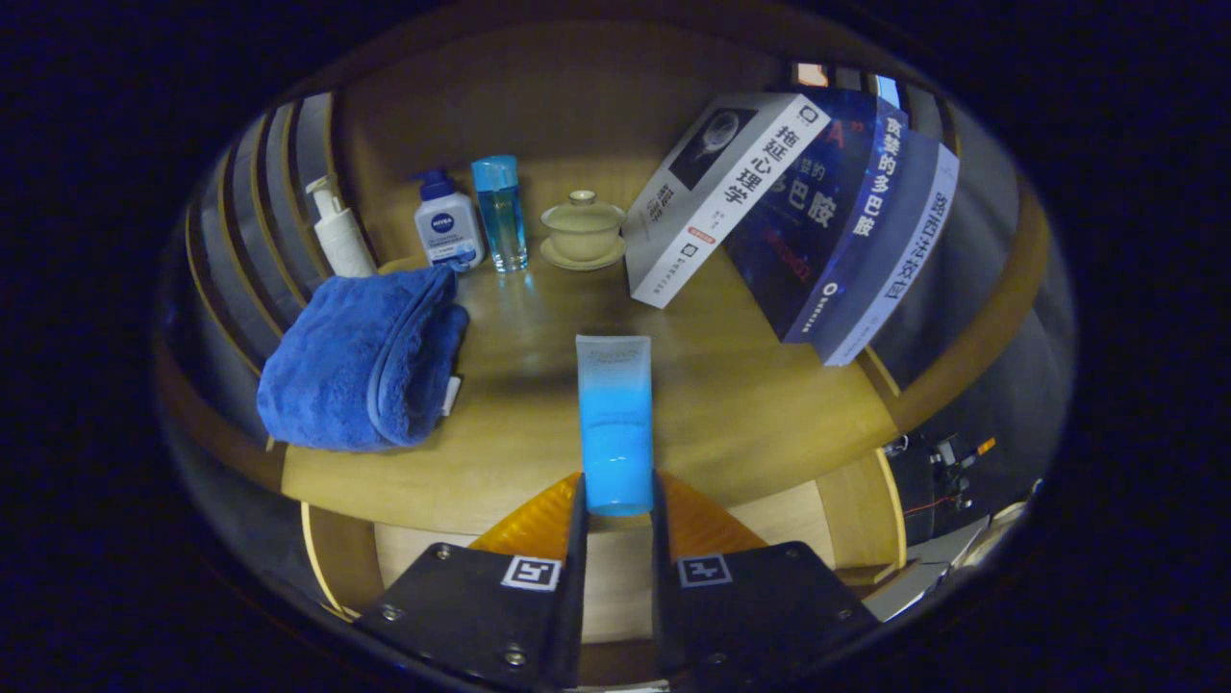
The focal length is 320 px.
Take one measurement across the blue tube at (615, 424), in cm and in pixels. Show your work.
True span ≈ 3.4 cm
Edge pixels: (580, 426), (651, 423)
Apparent span = √((651 − 580)² + (426 − 423)²) = 71 px
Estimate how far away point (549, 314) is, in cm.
26.1
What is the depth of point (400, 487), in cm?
15.0
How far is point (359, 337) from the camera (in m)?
0.15
